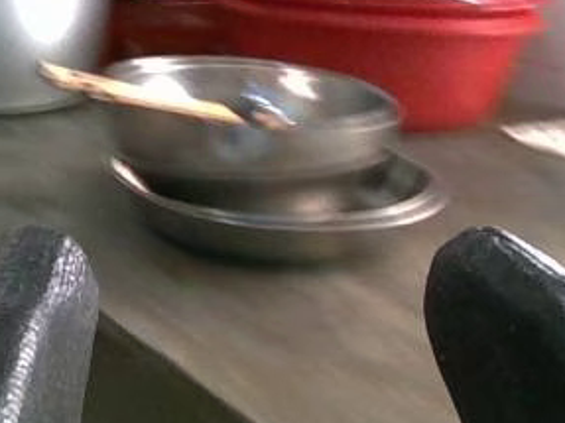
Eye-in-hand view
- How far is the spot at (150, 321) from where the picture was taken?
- 31.9 cm.
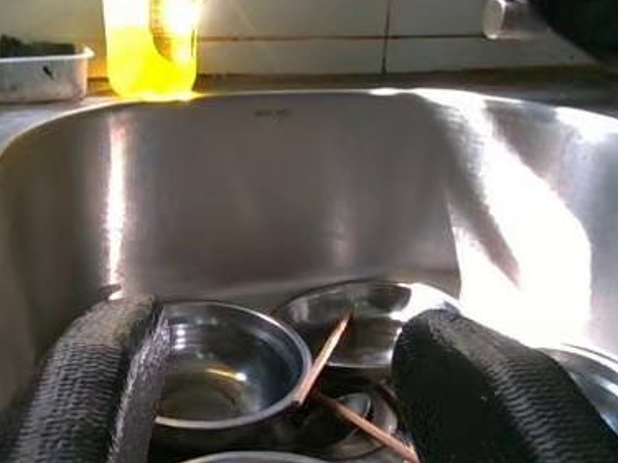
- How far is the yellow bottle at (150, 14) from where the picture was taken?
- 50.6 cm.
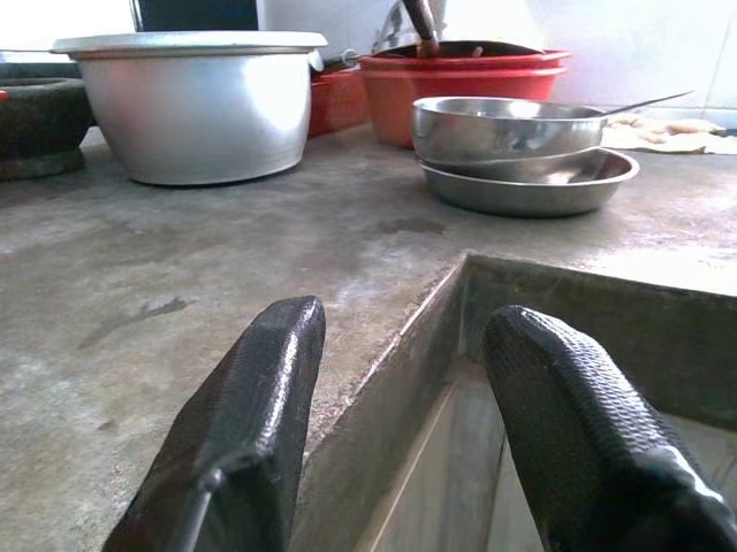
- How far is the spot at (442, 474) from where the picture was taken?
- 34.0 cm.
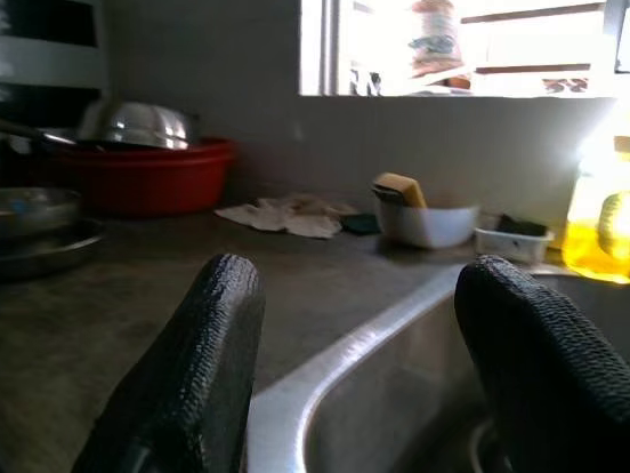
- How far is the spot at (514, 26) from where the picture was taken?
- 93.5 cm.
